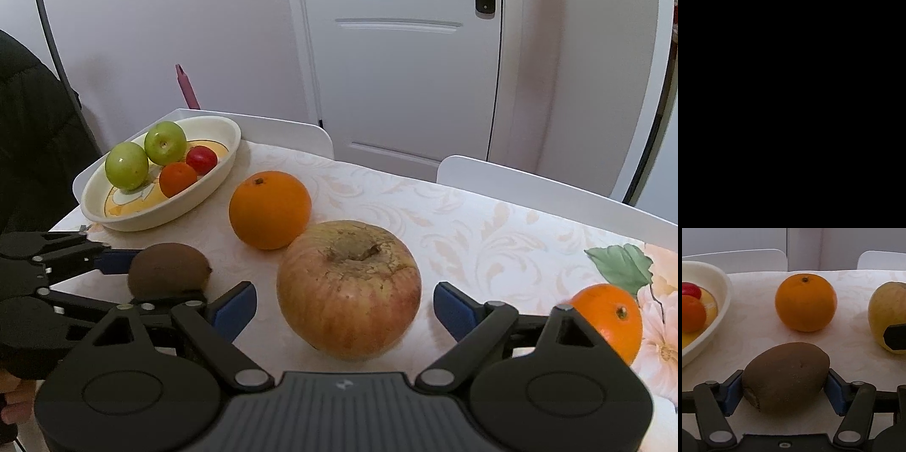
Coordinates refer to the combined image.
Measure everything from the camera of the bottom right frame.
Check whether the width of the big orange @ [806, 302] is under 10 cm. Yes.
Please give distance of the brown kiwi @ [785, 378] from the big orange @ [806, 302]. roughly 8.4 cm
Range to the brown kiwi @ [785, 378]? It's roughly 12.4 cm from the lens.
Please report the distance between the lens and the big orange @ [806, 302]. Roughly 18.9 cm from the viewpoint.
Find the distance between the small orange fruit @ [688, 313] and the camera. Roughly 18.7 cm from the viewpoint.
